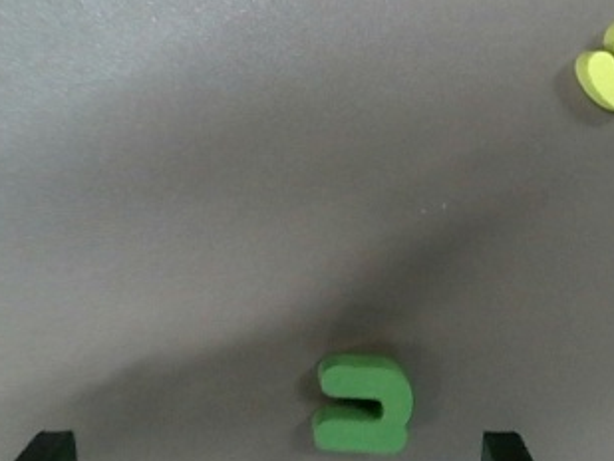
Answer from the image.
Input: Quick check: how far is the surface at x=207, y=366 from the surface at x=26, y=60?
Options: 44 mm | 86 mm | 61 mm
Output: 86 mm
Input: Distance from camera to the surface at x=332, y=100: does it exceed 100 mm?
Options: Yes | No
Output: Yes
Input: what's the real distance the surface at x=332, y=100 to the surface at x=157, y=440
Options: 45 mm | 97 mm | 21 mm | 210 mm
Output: 97 mm
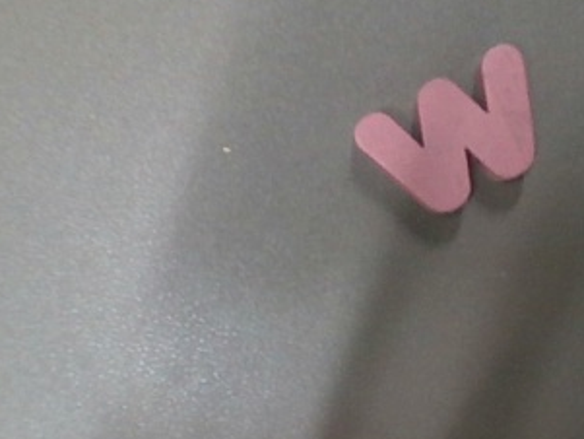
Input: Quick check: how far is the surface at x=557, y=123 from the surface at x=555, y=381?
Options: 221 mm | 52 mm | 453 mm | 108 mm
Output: 52 mm
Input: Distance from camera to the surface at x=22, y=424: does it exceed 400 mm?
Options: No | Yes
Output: No
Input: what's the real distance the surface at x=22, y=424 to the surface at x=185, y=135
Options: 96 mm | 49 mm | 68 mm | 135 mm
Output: 68 mm
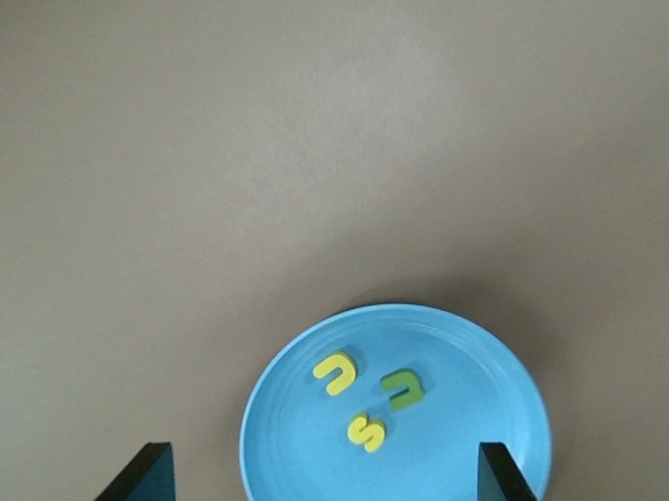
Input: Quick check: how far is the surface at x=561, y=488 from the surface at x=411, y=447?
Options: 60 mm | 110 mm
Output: 110 mm
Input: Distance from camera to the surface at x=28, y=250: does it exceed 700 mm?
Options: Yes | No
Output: No
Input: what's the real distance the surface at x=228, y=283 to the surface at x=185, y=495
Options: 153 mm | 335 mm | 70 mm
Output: 153 mm
